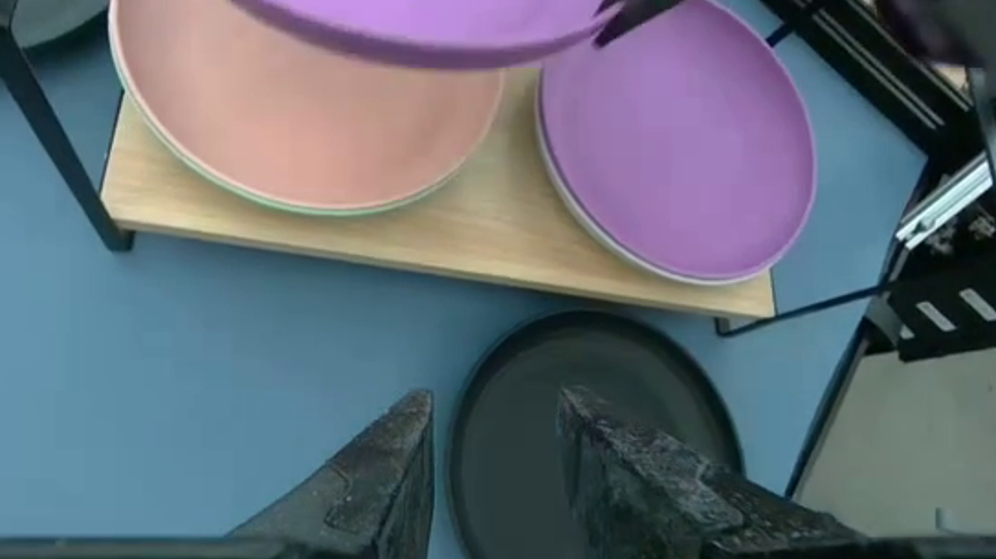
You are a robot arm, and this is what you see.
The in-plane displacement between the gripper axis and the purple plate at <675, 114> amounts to 14.4 cm to the right and 4.7 cm up.
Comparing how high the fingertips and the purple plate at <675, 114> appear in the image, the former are lower.
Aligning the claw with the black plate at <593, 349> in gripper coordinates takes 8.8 cm to the right and 9.8 cm down.
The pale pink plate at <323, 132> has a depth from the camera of 32.0 cm.
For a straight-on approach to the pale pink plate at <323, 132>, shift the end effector 7.4 cm to the left and 3.9 cm up.
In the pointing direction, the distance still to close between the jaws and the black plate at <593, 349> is 26.0 cm.
